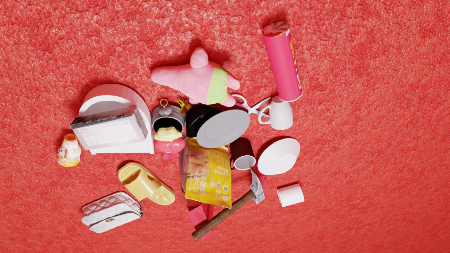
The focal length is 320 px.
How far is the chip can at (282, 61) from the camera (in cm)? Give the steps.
Opposite edges: (274, 22), (291, 101)
Physical size across the view ≈ 22.0 cm
Apparent size = √((291 - 274)² + (101 - 22)²) = 81 px
Depth = focal length × physical size / apparent size = 320 × 22.0 / 81 = 86.9 cm
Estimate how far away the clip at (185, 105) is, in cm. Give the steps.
Opposite edges: (177, 98), (191, 107)
Physical size across the view ≈ 4.9 cm
Apparent size = √((191 - 177)² + (107 - 98)²) = 17 px
Depth = focal length × physical size / apparent size = 320 × 4.9 / 17 = 92.2 cm
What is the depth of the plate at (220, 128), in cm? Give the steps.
Opposite edges: (197, 143), (248, 114)
Physical size across the view ≈ 18.1 cm
Apparent size = √((248 - 197)² + (143 - 114)²) = 59 px
Depth = focal length × physical size / apparent size = 320 × 18.1 / 59 = 98.2 cm
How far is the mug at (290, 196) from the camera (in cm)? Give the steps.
Opposite edges: (278, 198), (302, 191)
Physical size across the view ≈ 10.0 cm
Apparent size = √((302 - 278)² + (198 - 191)²) = 25 px
Depth = focal length × physical size / apparent size = 320 × 10.0 / 25 = 128.0 cm
